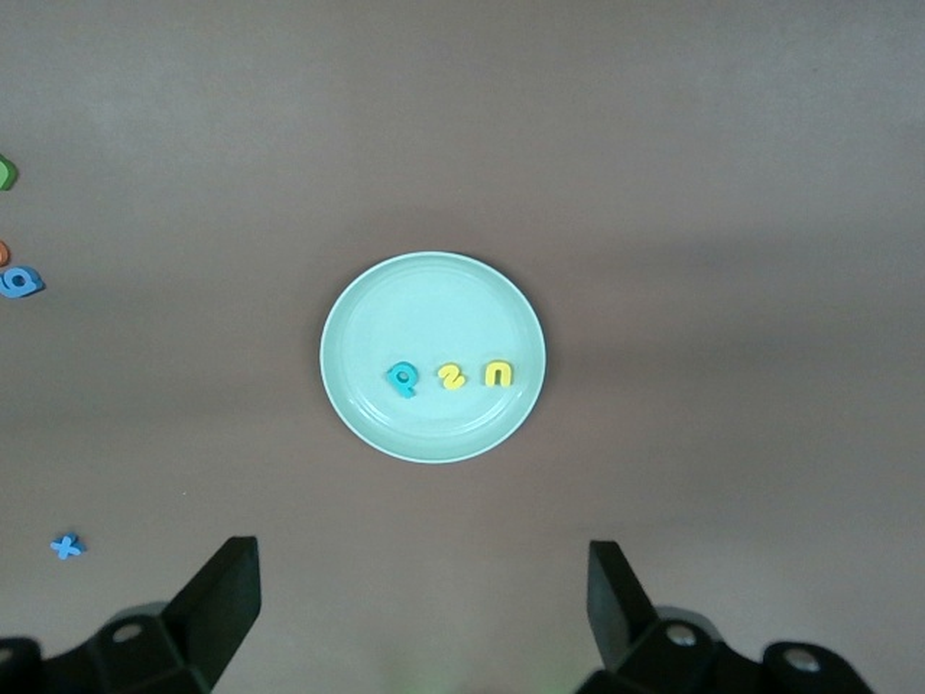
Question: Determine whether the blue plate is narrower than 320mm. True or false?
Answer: true

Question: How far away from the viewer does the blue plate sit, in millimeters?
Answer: 512mm

